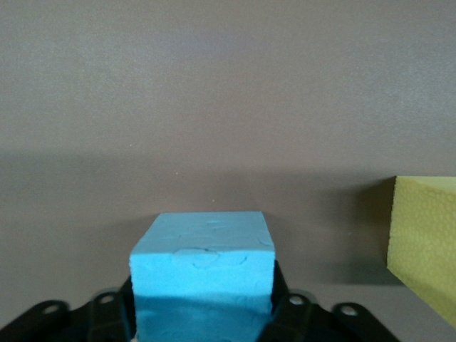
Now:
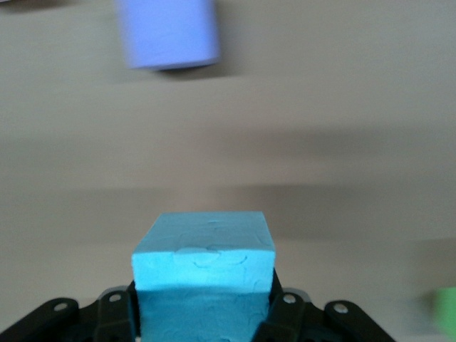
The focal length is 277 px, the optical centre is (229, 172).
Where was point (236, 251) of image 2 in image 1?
moved
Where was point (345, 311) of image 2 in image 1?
on the gripper
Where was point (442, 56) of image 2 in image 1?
[130, 101]
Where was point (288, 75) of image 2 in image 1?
out of view
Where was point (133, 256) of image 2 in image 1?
moved
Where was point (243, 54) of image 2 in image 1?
out of view
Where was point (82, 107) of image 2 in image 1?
out of view
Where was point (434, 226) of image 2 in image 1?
out of view
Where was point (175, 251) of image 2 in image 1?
moved
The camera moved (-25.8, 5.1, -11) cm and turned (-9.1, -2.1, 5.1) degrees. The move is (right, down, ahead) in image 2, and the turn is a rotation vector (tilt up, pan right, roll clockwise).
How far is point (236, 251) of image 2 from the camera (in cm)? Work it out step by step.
Match in image 1: it moved, so can't triangulate
Depth ≈ 11.5 cm
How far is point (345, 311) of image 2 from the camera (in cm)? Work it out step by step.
Match in image 1: it moves with the camera, so can't triangulate
Depth ≈ 10.2 cm
